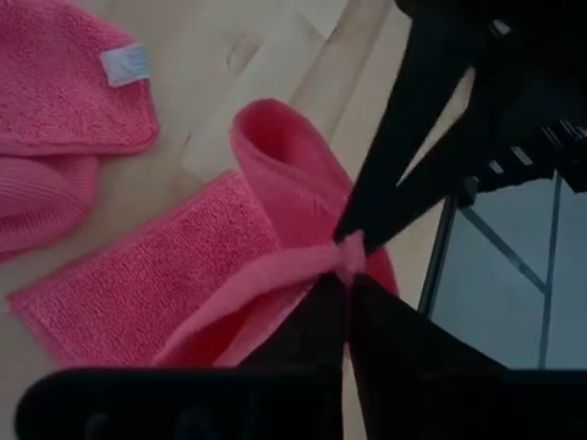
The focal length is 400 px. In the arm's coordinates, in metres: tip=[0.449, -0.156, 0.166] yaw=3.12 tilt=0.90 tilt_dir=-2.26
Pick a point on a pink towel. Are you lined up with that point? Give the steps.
Pink towel: pixel (346, 256)
Spot straight below the gripper: (166, 323)
Gap right in the picture ≈ -0.007 m (measured parallel to the ground, though from here the point appears right of the landing spot)
Gap up in the picture ≈ 0.008 m
Picture right, in the arm's axes = (cos(yaw), sin(yaw)) = (cos(3.12), sin(3.12)) = (-1.000, 0.022)
Picture up, in the arm's axes = (-sin(yaw), cos(yaw)) = (-0.022, -1.000)
Move = gap right * picture right + gap up * picture up = -0.007 * (-1.000, 0.022) + 0.008 * (-0.022, -1.000) = (0.007, -0.008) m
Target = tip + move = (0.449, -0.156) + (0.007, -0.008) = (0.456, -0.164) m
Length of the move = sqrt(0.007^2 + (-0.008)^2) = 0.011 m
Lined up (within 0.02 m)? 0.011 < 0.02, so yes
